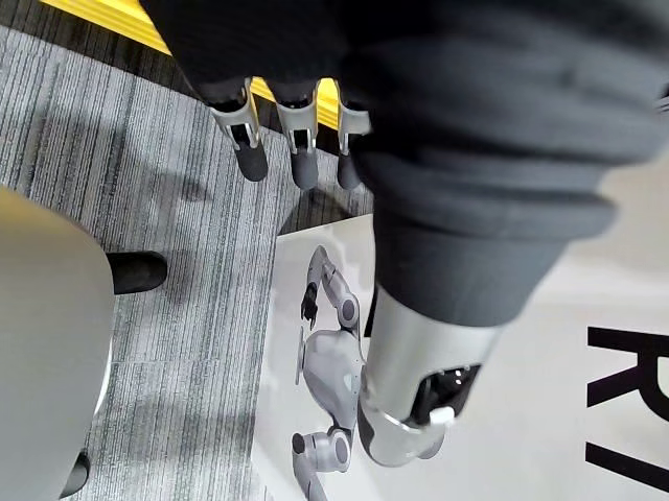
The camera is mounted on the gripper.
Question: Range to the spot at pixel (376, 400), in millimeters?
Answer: around 100mm

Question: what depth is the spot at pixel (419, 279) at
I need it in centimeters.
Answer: around 7.0cm

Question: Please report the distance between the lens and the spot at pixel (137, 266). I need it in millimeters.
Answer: around 517mm

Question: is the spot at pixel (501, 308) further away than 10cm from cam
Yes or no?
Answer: no

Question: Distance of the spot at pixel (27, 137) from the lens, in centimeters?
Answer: around 48.0cm

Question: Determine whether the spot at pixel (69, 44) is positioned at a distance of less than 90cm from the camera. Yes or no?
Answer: yes

